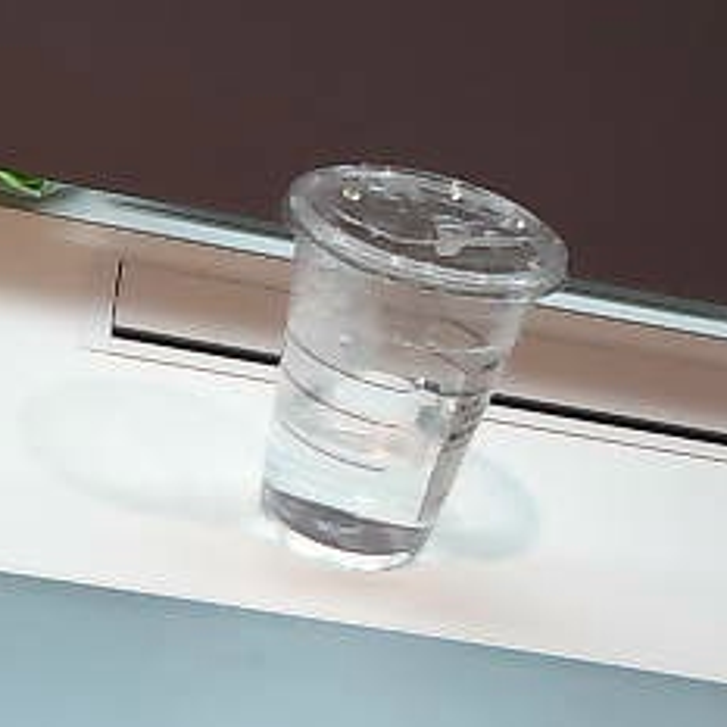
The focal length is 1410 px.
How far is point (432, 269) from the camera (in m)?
0.44
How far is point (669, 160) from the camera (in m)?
0.72
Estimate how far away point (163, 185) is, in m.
0.73
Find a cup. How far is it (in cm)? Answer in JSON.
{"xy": [422, 266], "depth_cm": 44.1}
